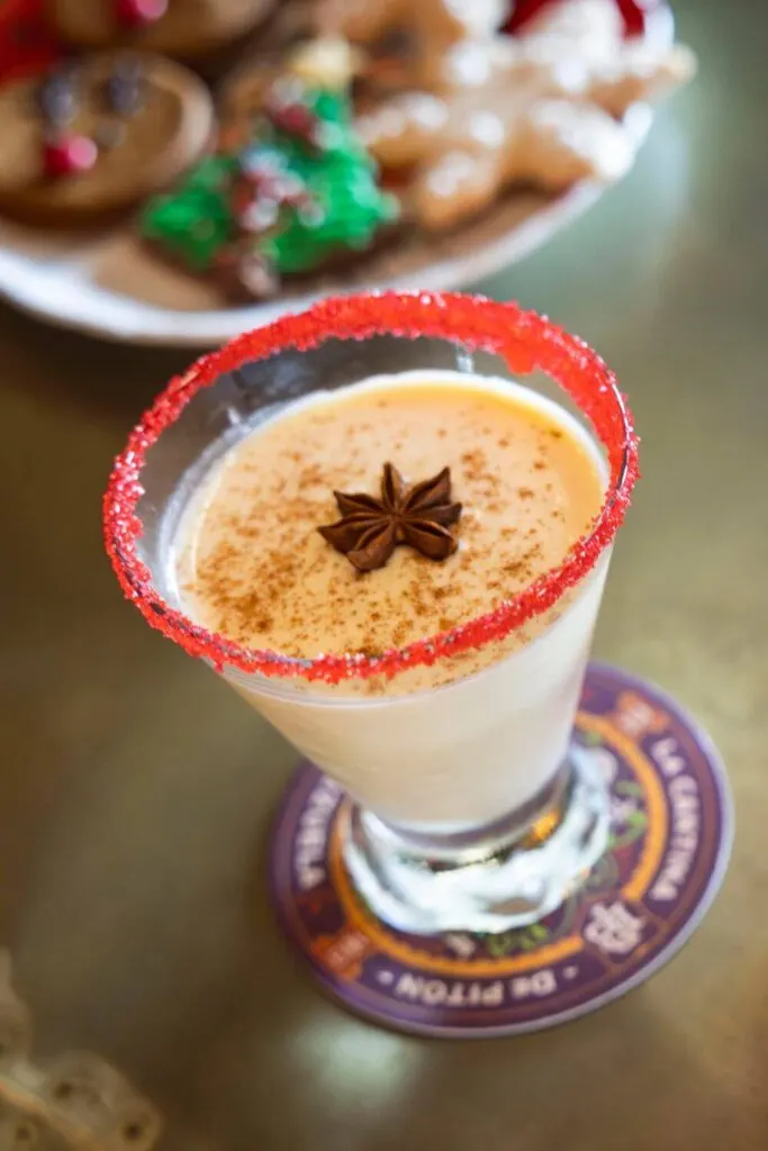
### the round coaster seen at (554, 948) broader than 0.039 m
Return a boolean.
True

### Can I get the width of the creamy beige drink? A rough figure will do. Reply in plain English.
The width across the creamy beige drink works out to 0.09 m.

### depth from camera for the christmas tree cookie seen at (276, 196)
A rough figure will do. Reply in plain English.
The christmas tree cookie seen at (276, 196) is at a depth of 0.51 m.

